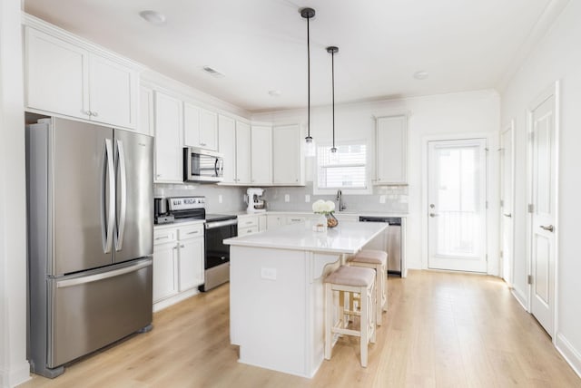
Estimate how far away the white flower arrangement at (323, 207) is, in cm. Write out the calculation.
Edges: (312, 205), (335, 207)
Real size ≈ 21.0 cm
Size in the image = sqrt((335 - 312)^2 + (207 - 205)^2) = 23 px
Focal length ≈ 330 px
Distance from the camera = focal length * real size / size in the image = 330 * 21.0 / 23 = 301.3 cm
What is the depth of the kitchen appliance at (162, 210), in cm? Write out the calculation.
Edges: (164, 196), (164, 223)
Real size ≈ 29.2 cm
Size in the image = 223 - 196 = 27 px
Distance from the camera = focal length * real size / size in the image = 330 * 29.2 / 27 = 356.9 cm
